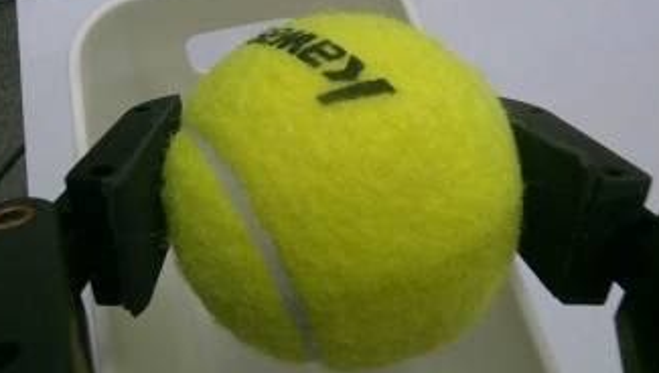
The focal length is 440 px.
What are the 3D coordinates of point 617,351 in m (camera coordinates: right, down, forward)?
(0.120, 0.069, 0.194)

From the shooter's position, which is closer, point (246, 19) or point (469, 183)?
point (469, 183)

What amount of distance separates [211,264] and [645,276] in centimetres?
7.3

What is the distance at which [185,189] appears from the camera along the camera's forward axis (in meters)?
0.079

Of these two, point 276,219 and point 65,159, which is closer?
point 276,219

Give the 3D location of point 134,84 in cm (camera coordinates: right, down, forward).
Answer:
(-6.6, -3.5, 14.4)

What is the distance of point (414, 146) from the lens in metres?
0.070

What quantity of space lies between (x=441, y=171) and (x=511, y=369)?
0.222 ft

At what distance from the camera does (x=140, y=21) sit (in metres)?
0.131

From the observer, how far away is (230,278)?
0.247ft

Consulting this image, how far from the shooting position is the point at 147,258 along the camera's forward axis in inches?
3.31

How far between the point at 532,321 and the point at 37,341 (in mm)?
96

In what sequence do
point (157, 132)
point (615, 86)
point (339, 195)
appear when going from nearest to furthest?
1. point (339, 195)
2. point (157, 132)
3. point (615, 86)

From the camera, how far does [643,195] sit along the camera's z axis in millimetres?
80

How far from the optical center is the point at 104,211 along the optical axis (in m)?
0.073

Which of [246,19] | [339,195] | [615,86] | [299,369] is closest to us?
[339,195]

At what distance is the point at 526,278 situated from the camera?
0.202m

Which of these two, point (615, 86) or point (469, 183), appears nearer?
point (469, 183)

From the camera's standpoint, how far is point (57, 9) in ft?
0.769

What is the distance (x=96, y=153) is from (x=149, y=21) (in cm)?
7.1

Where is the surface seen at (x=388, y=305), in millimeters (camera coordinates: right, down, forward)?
(9, 19, 72)

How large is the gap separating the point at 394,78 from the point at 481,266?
35mm
